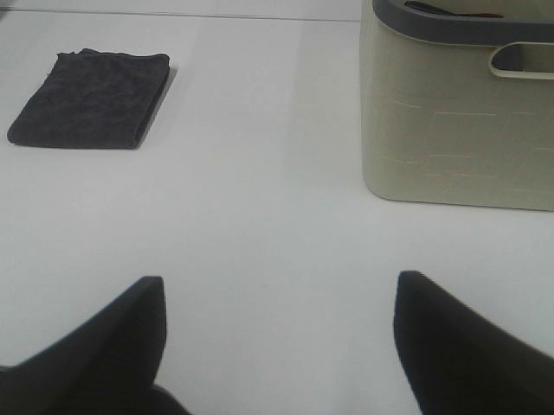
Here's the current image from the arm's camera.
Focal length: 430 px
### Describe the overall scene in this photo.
A dark folded cloth lies at the upper left of a plain white surface, and a beige-green container with a dark rim stands at the upper right. Two dark gripper fingers reach in from the bottom edge, with empty space between them.

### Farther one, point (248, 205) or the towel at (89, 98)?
towel at (89, 98)

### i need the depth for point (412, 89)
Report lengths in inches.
12.9

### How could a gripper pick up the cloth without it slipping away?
Pinch the folded layers together firmly at an edge, then lift it straight up slowly.

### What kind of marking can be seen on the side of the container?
Thin horizontal lines run across its side.

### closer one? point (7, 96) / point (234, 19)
point (7, 96)

